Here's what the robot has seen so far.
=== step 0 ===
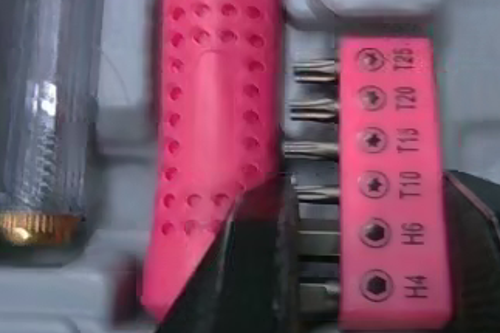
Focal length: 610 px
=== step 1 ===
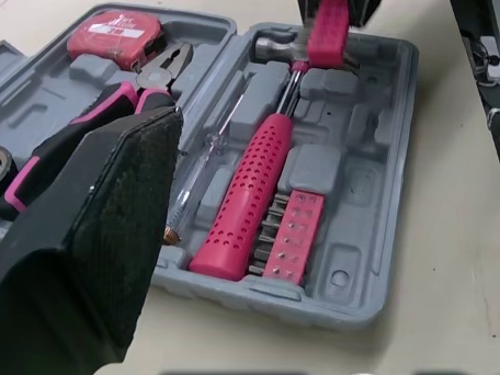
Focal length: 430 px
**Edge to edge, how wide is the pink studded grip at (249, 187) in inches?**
0.9

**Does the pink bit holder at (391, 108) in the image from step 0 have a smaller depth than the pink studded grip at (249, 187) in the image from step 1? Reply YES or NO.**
YES

